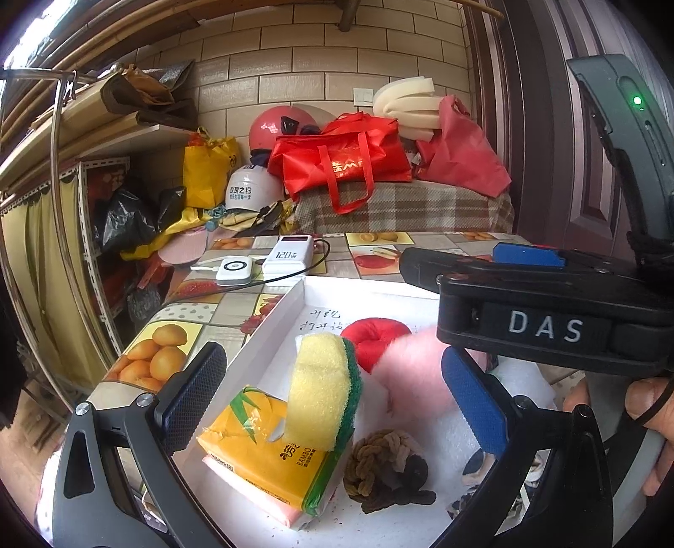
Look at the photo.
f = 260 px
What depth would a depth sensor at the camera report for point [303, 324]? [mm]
300 millimeters
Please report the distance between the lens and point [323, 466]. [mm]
98 millimeters
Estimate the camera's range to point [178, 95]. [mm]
795 millimeters
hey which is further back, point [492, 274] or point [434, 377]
point [434, 377]
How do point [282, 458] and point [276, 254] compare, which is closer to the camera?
point [282, 458]
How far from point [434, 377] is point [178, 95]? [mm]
1327 millimeters
